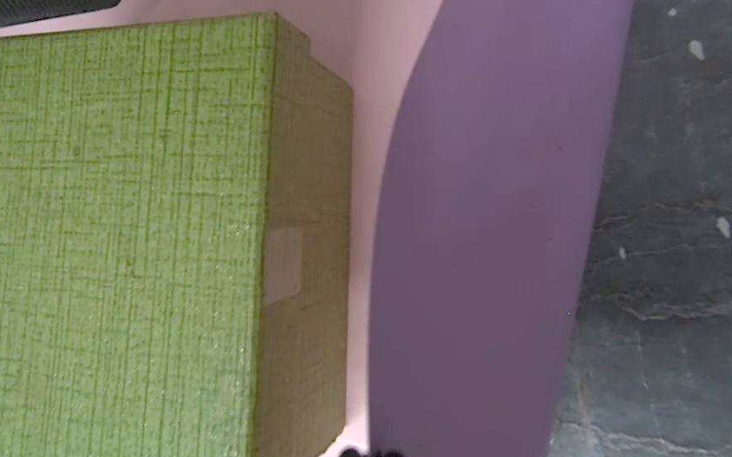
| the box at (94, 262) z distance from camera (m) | 0.169 |
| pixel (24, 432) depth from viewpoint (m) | 0.176 |
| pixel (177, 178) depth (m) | 0.160 |
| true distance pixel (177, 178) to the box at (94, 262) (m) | 0.035 |
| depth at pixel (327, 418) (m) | 0.204 |
